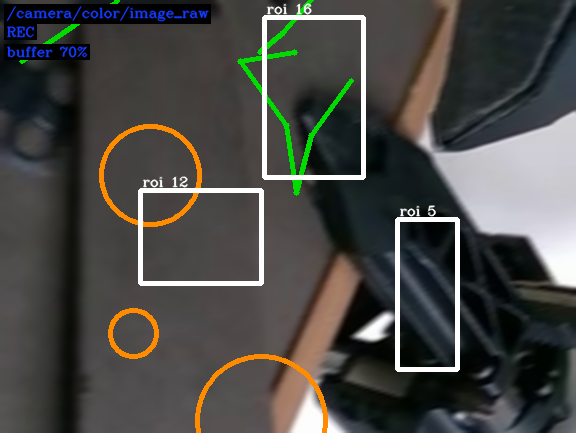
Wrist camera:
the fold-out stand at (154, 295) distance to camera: 14 centimeters
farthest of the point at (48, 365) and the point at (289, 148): the point at (289, 148)
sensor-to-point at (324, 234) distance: 16 centimeters
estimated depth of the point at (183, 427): 14 centimeters
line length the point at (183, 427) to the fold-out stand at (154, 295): 2 centimeters
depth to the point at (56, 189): 13 centimeters
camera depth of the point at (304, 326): 17 centimeters
